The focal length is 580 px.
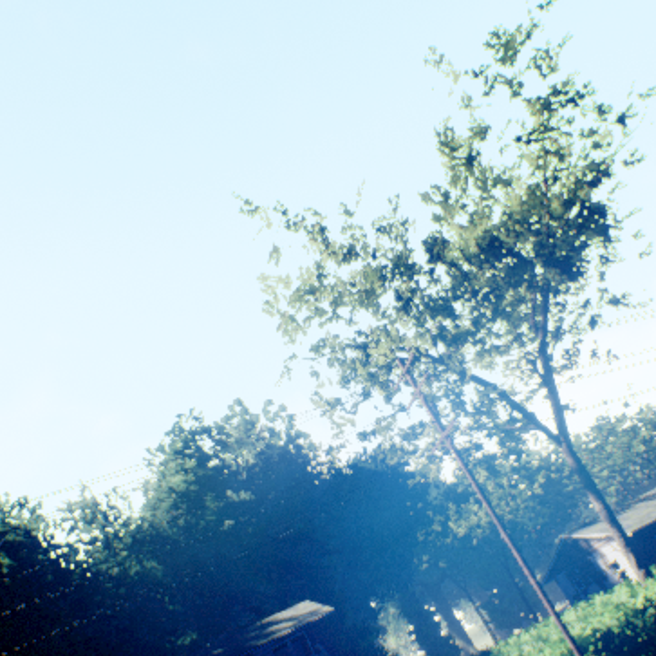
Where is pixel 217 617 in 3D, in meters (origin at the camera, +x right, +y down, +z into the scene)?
(-11.60, 30.62, 57.87)

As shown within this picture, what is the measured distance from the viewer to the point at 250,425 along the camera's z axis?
72576 mm

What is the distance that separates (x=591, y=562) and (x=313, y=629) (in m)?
21.7

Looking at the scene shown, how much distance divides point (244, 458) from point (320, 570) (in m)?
16.1

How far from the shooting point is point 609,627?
17.1 meters

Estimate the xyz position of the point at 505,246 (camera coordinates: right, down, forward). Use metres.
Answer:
(6.69, -2.89, 21.97)

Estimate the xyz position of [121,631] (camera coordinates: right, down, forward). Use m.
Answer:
(-14.53, 21.57, 39.08)

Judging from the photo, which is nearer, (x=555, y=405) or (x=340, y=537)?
(x=555, y=405)

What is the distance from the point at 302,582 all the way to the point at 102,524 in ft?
69.8

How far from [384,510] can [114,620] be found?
92.7 feet

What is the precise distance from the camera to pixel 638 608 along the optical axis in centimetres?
1811

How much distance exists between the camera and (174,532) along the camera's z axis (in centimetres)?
5924

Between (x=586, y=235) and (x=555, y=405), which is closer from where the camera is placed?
(x=555, y=405)

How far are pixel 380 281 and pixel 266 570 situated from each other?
3734cm

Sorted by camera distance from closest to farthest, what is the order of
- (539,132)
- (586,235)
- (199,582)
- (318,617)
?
(539,132) → (586,235) → (318,617) → (199,582)

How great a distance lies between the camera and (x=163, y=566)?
5720 centimetres

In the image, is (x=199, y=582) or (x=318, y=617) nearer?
(x=318, y=617)

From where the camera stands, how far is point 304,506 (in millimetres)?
58083

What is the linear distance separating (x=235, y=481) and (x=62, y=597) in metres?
22.1

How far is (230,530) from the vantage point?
175ft

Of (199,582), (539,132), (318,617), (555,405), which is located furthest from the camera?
(199,582)

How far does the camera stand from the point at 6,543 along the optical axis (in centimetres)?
5703

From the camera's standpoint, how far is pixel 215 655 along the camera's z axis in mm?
32548
